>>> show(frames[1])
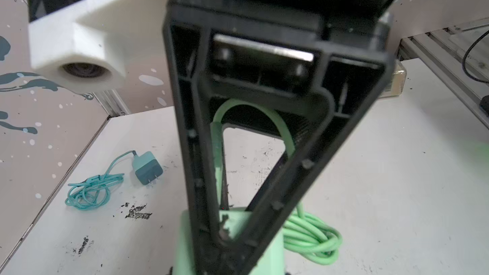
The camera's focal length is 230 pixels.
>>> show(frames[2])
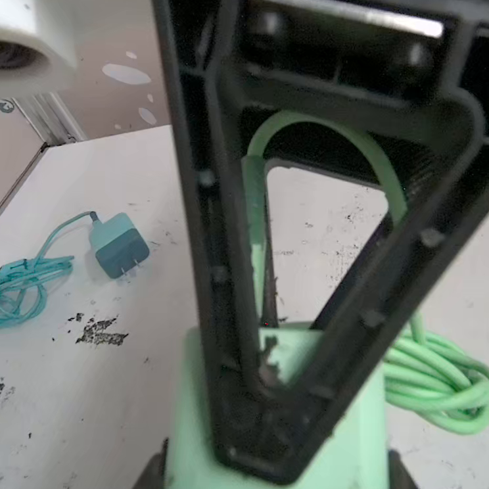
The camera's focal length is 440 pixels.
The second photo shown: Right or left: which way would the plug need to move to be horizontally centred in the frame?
right
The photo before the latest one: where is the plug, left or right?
left
